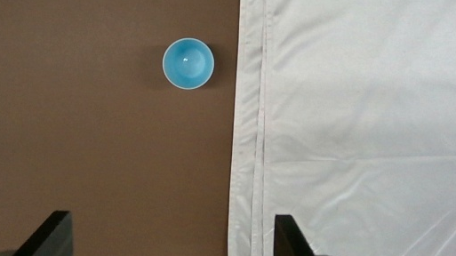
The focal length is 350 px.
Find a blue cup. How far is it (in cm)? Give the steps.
Pixel: (188, 63)
Edge pixels: (188, 38), (188, 89)
Apparent span = 89 - 38 = 51 px
True span ≈ 8.2 cm
Distance from the camera = focal length * true span / apparent span = 350 * 8.2 / 51 = 56.3 cm
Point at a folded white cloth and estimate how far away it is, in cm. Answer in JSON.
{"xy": [362, 105], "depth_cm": 59.6}
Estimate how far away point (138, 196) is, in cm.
62.6
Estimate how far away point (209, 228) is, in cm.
63.0
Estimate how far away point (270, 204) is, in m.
0.619
